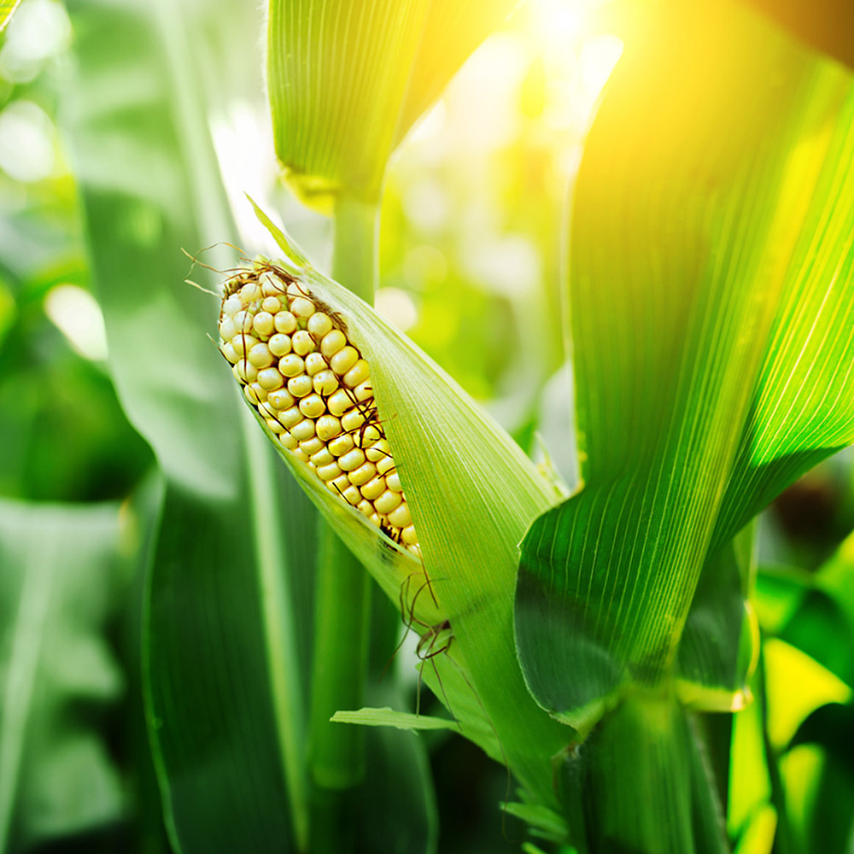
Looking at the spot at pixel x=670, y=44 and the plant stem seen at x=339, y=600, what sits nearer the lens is the spot at pixel x=670, y=44.
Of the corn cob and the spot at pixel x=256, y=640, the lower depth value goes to the corn cob.
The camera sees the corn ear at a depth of 33 cm.
